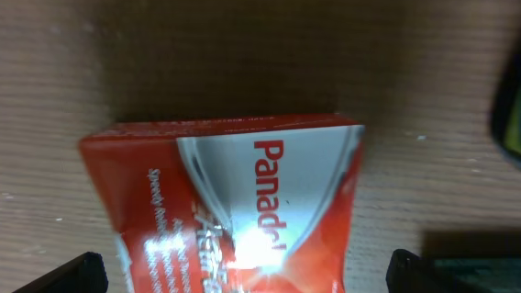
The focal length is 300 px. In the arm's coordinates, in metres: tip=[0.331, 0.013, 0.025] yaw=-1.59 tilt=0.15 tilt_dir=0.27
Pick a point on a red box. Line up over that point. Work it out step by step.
Red box: pixel (228, 216)
Spot straight below the gripper: (236, 258)
Error right in the image ≈ -0.002 m
Error up in the image ≈ 0.017 m
Image right, in the arm's axes = (cos(yaw), sin(yaw)) = (cos(-1.59), sin(-1.59)) = (-0.019, -1.000)
Image up, in the arm's axes = (-sin(yaw), cos(yaw)) = (1.000, -0.019)
Move = error right * image right + error up * image up = -0.002 * (-0.019, -1.000) + 0.017 * (1.000, -0.019) = (0.017, 0.002) m
Goal = tip + move = (0.331, 0.013) + (0.017, 0.002) = (0.348, 0.015) m
Length of the move = sqrt(0.017^2 + 0.002^2) = 0.017 m
Lined up before the move (within 0.02 m)? 0.017 < 0.02, so yes
